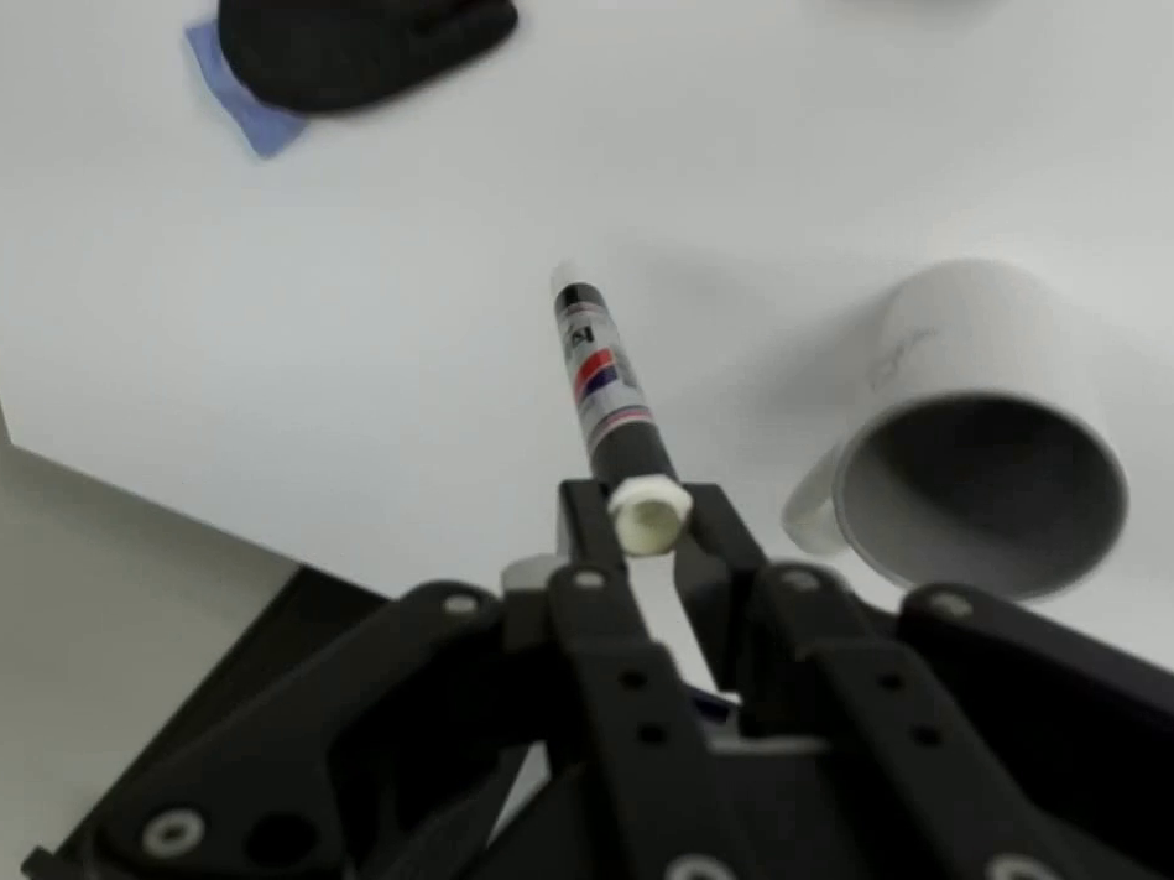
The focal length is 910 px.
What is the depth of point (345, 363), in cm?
54.2
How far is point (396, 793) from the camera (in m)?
0.109
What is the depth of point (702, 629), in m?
0.153
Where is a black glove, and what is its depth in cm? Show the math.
Pixel: (354, 50)
Edge pixels: (224, 51), (488, 51)
Apparent size = 488 - 224 = 264 px
Physical size ≈ 12.7 cm
Depth = focal length * physical size / apparent size = 910 * 12.7 / 264 = 43.8 cm
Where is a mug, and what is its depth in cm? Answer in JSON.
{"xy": [985, 317], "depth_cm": 32.1}
